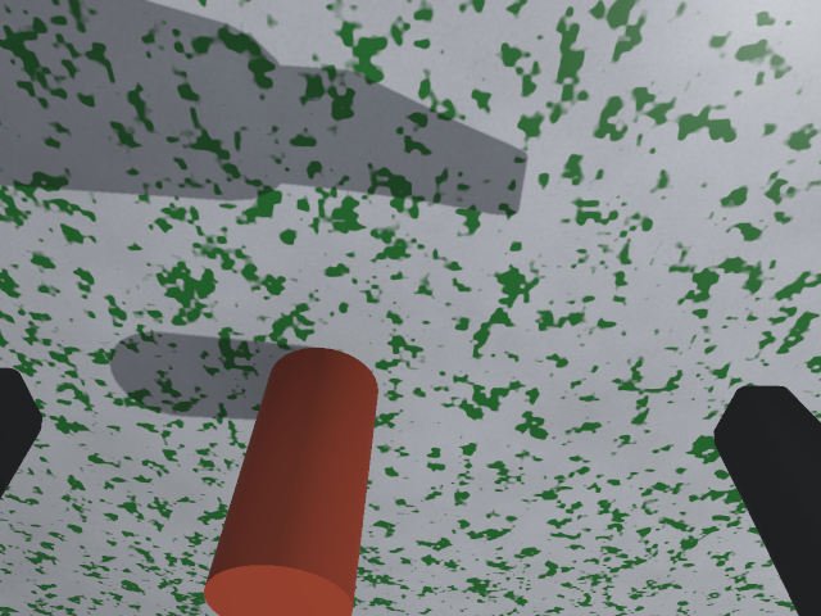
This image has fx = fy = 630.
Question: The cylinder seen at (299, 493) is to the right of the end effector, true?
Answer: no

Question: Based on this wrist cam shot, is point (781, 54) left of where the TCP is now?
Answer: no

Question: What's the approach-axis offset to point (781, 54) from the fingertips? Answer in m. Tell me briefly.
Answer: Along the gripper's pointing direction, point (781, 54) lies ahead of the fingertips by 0.057 metres.

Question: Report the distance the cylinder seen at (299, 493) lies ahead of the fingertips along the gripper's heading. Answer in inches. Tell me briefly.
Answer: The axial distance from the jaws to the cylinder seen at (299, 493) is 0.6 inches.

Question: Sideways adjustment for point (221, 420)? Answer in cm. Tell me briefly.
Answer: Lining my fingers up with point (221, 420) takes a sideways move of 5.4 centimetres left.

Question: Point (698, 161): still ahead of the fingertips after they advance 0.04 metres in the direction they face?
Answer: yes

